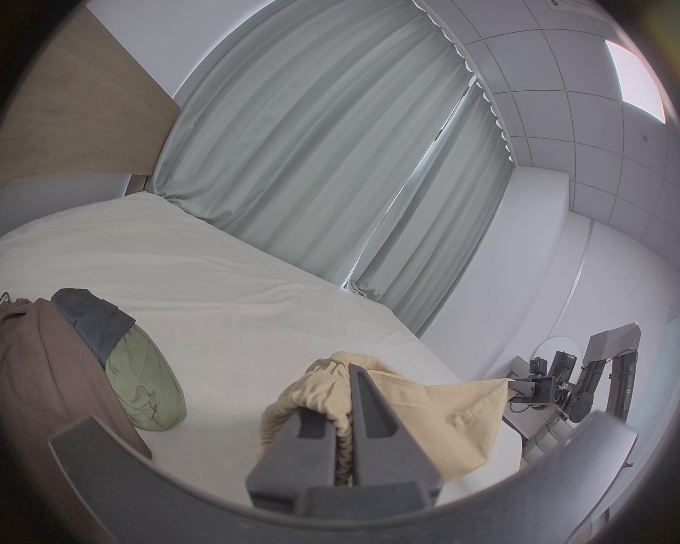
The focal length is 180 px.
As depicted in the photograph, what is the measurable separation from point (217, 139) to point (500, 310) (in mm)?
2684

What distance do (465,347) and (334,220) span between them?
1.865 m

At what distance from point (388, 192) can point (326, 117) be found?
0.647m

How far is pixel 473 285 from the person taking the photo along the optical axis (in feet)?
5.931

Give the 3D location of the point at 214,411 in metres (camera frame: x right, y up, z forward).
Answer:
(-0.185, -0.204, 0.196)

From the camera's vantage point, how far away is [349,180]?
109.1cm

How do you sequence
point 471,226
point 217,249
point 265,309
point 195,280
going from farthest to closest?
point 471,226 > point 217,249 > point 265,309 > point 195,280

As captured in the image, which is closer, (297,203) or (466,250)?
(297,203)

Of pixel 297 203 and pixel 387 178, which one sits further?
pixel 387 178

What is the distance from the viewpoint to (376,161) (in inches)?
43.30

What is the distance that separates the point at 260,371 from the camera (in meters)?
0.320

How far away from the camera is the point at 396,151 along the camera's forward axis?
1.116 meters

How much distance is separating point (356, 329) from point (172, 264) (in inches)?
28.81

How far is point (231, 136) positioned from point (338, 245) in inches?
36.79

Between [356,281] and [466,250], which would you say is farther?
[466,250]

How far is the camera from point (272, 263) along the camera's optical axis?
0.965m

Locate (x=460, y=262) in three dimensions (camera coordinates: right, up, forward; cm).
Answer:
(136.8, 10.9, 185.8)

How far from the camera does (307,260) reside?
4.051 ft

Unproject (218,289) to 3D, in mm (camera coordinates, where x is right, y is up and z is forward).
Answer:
(-343, -49, 460)

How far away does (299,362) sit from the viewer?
412mm

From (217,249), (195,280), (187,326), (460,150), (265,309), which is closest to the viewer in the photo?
(187,326)

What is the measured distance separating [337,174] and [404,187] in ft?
1.814

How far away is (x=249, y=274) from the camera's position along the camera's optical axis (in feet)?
2.211
